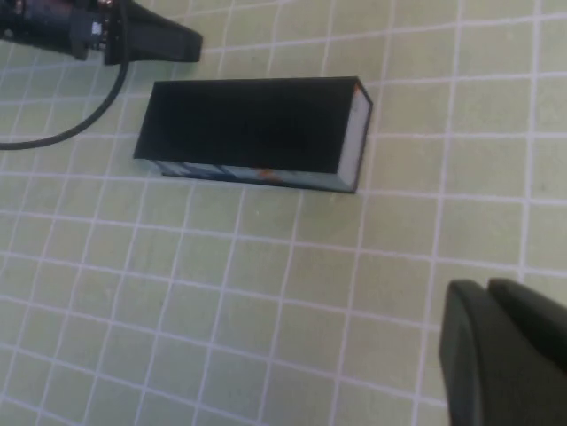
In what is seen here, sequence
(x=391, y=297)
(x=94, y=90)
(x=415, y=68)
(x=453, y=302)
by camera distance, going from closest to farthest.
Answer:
(x=453, y=302) < (x=391, y=297) < (x=415, y=68) < (x=94, y=90)

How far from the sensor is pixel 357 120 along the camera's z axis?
354mm

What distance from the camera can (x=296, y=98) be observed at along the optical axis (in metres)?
0.358

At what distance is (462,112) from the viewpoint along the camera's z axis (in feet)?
1.139

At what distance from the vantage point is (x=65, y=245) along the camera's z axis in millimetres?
466

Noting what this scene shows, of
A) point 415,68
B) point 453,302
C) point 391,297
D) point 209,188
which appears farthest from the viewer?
point 209,188

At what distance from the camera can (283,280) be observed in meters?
0.366

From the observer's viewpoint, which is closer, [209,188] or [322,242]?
[322,242]

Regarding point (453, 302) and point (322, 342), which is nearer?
point (453, 302)

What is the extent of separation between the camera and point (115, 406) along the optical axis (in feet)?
1.291

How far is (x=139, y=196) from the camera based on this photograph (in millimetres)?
444

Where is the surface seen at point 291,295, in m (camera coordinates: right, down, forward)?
(0.006, 0.048, 0.360)

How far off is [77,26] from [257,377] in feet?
0.935

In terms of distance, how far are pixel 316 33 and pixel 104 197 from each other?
22.3 cm

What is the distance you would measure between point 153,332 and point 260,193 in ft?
0.425

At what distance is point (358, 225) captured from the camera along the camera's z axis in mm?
355

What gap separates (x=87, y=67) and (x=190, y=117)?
194 mm

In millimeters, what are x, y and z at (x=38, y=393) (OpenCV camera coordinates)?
(-192, 134, 429)

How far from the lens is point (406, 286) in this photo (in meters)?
0.331

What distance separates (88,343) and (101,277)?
0.052 meters

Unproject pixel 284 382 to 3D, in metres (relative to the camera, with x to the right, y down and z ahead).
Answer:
(0.002, 0.101, 0.344)

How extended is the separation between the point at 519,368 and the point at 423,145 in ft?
0.943
